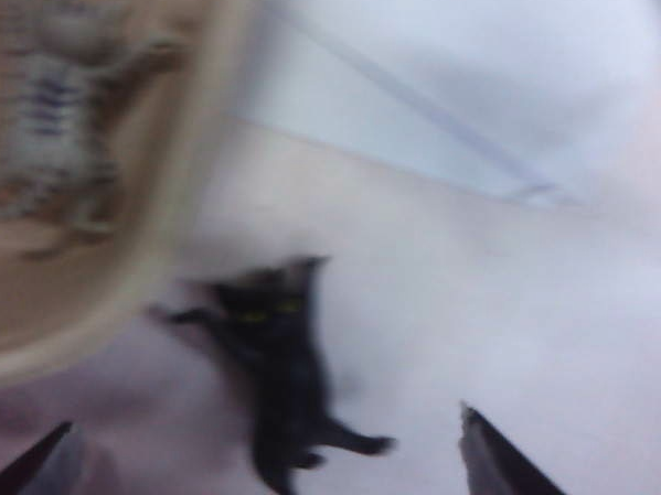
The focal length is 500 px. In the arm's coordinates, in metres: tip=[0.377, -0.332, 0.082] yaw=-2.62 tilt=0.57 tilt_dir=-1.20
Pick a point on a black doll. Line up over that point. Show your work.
Black doll: at (275, 353)
Going straight down, the gripper lands at: (268, 386)
Error right in the image ≈ 0.001 m
Error up in the image ≈ 0.008 m
Image right, in the arm's axes = (cos(yaw), sin(yaw)) = (cos(-2.62), sin(-2.62)) = (-0.867, -0.498)
Image up, in the arm's axes = (-sin(yaw), cos(yaw)) = (0.498, -0.867)
Move = error right * image right + error up * image up = 0.001 * (-0.867, -0.498) + 0.008 * (0.498, -0.867) = (0.003, -0.007) m
New position = tip + move = (0.377, -0.332) + (0.003, -0.007) = (0.380, -0.339) m
Distance to move = sqrt(0.003^2 + (-0.007)^2) = 0.008 m
Lined up to begin with (within 0.02 m)? 0.008 < 0.02, so yes
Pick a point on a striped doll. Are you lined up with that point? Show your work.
Striped doll: at (59, 130)
Going straight down, the gripper lands at: (268, 386)
Error right in the image ≈ -0.049 m
Error up in the image ≈ 0.061 m
Image right, in the arm's axes = (cos(yaw), sin(yaw)) = (cos(-2.62), sin(-2.62)) = (-0.867, -0.498)
Image up, in the arm's axes = (-sin(yaw), cos(yaw)) = (0.498, -0.867)
Move = error right * image right + error up * image up = -0.049 * (-0.867, -0.498) + 0.061 * (0.498, -0.867) = (0.073, -0.028) m
New position = tip + move = (0.377, -0.332) + (0.073, -0.028) = (0.450, -0.360) m
Distance to move = sqrt(0.073^2 + (-0.028)^2) = 0.078 m
Lined up (within 0.02 m)? 0.078 >= 0.02, so no
